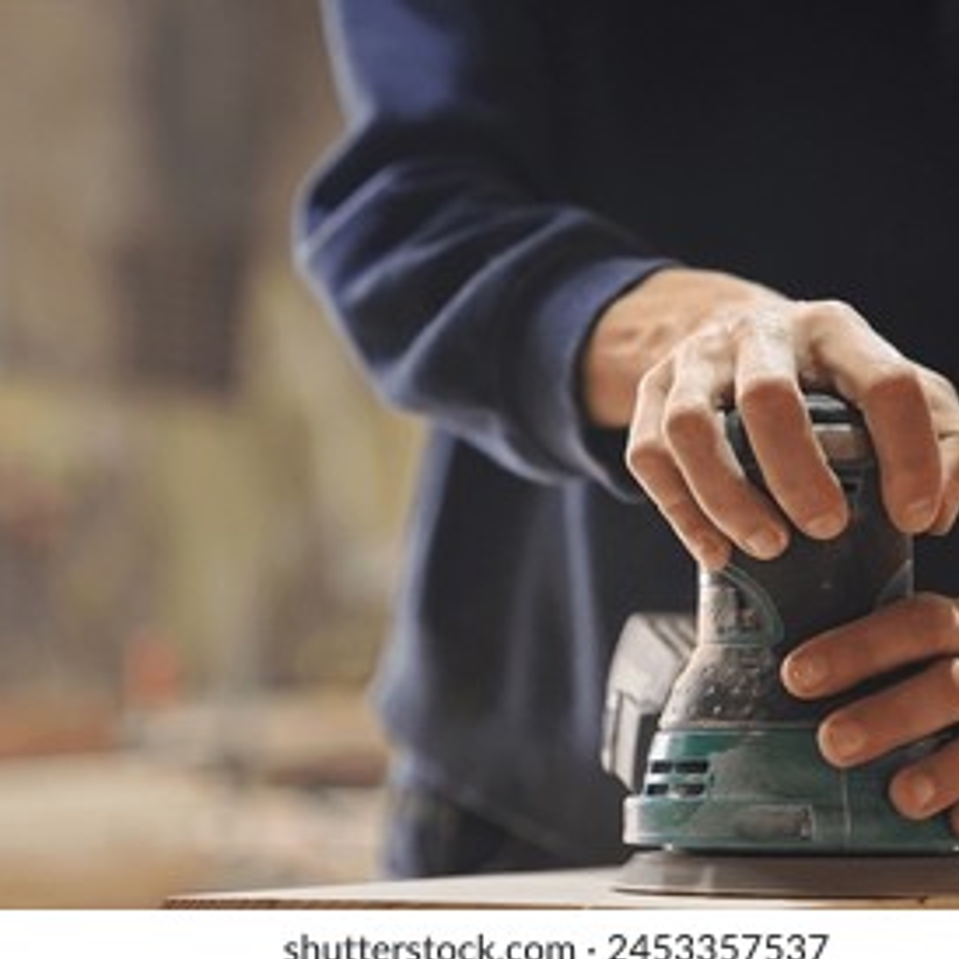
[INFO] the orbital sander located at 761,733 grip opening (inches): 4.2
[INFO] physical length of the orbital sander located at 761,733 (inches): 6.3
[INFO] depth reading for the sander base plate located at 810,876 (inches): 46.5
